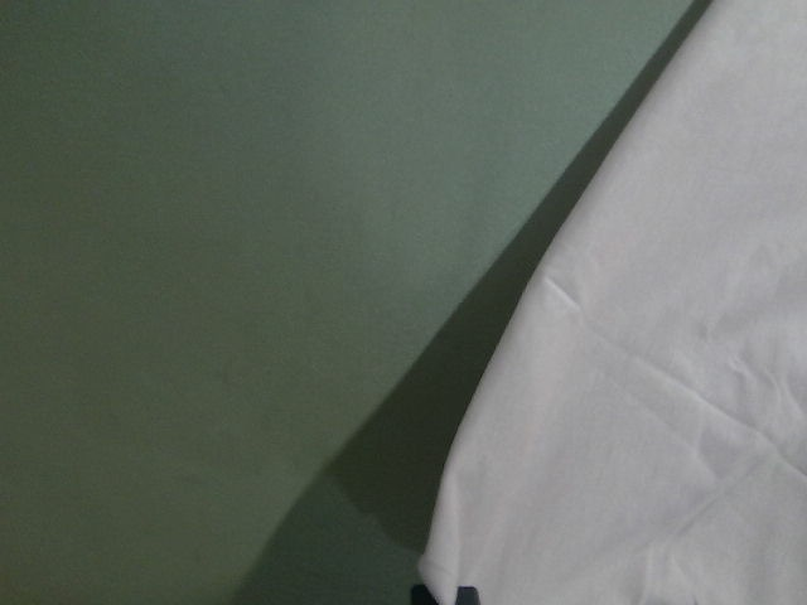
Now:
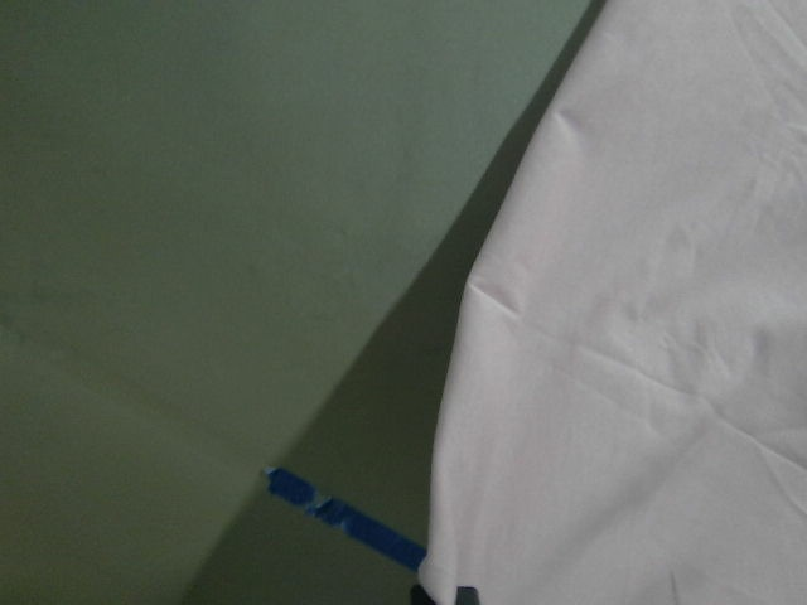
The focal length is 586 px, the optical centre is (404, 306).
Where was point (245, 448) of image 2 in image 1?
out of view
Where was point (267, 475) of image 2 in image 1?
out of view
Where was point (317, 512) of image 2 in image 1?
out of view
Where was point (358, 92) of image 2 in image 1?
[254, 217]
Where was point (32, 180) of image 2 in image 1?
out of view
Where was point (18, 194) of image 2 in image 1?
out of view
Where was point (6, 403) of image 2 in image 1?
out of view
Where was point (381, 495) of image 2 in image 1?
out of view
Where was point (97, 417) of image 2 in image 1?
out of view
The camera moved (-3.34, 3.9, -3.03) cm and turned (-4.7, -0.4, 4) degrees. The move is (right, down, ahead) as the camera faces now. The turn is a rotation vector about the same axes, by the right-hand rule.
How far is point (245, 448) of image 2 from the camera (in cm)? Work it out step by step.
Same point in image 1: out of view, so can't triangulate
Estimated depth ≈ 22.2 cm
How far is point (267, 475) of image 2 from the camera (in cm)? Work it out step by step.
Same point in image 1: out of view, so can't triangulate
Estimated depth ≈ 22.4 cm
